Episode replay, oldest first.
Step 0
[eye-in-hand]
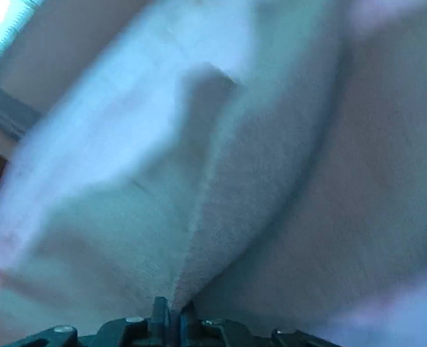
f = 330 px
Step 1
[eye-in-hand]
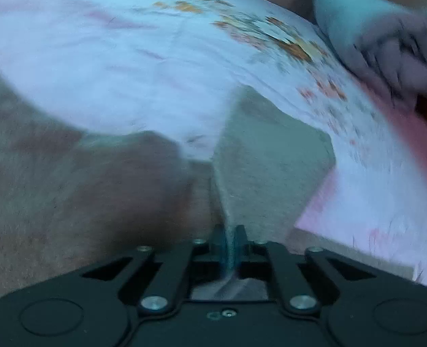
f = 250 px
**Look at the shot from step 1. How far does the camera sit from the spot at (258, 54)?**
Approximately 40.7 cm.

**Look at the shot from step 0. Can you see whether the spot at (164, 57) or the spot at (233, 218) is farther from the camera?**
The spot at (164, 57) is more distant.

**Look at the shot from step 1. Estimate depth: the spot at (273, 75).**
37.4 cm or so.

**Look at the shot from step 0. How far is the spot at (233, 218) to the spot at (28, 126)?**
Somewhere around 193.3 cm.

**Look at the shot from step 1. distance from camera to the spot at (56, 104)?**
The camera is 18.2 cm from the spot at (56, 104).

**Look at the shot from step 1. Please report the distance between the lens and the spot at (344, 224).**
Somewhere near 23.0 cm.

